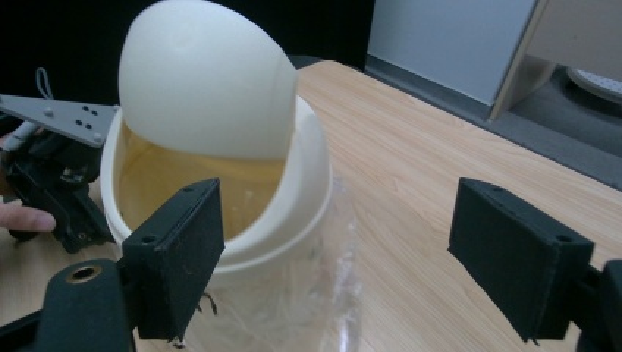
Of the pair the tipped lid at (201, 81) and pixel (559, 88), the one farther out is pixel (559, 88).
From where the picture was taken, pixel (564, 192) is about 36 cm away.
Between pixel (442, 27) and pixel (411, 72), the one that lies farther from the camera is pixel (411, 72).
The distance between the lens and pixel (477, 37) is 137 cm.
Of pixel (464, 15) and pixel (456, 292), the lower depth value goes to pixel (456, 292).
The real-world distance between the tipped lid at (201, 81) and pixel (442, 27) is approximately 161 cm.
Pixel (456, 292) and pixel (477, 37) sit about 142 cm from each other.
